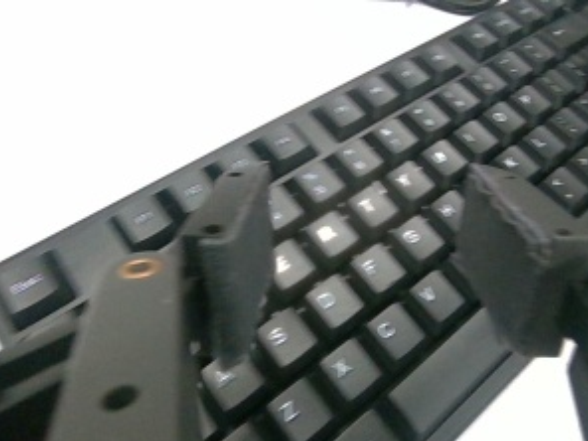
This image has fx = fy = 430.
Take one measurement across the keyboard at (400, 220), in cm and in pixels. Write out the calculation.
Physical size ≈ 13.0 cm
Endpoints: (334, 92), (493, 397)
Size in the image = √((493 − 334)² + (397 − 92)²) = 344 px
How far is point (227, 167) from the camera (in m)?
0.15
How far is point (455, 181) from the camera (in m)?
0.17
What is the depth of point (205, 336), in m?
0.09
